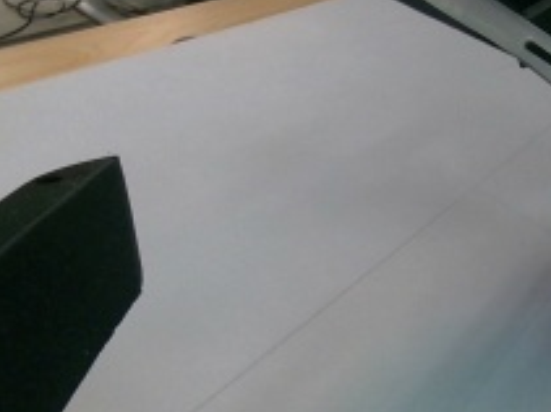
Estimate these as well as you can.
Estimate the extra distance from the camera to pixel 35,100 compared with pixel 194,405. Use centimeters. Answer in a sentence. Subtracting the depth of pixel 194,405 from that of pixel 35,100 gives 19 cm.
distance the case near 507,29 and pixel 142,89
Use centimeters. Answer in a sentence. Pixel 142,89 lies at a distance from the case near 507,29 of about 36 cm.
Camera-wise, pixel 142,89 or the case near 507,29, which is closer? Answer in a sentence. Pixel 142,89 and the case near 507,29 differ in depth, and the closer of them is the case near 507,29.
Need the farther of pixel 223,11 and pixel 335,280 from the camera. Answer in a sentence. Of the pair pixel 223,11 and pixel 335,280, the one farther out is pixel 223,11.
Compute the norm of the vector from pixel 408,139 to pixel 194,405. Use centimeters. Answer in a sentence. The vector from pixel 408,139 to pixel 194,405 has a length of 28 cm.
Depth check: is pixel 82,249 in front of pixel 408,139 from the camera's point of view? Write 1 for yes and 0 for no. 1
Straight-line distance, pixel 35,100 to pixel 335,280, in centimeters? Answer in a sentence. The estimated distance from pixel 335,280 to pixel 35,100 is 27 cm.
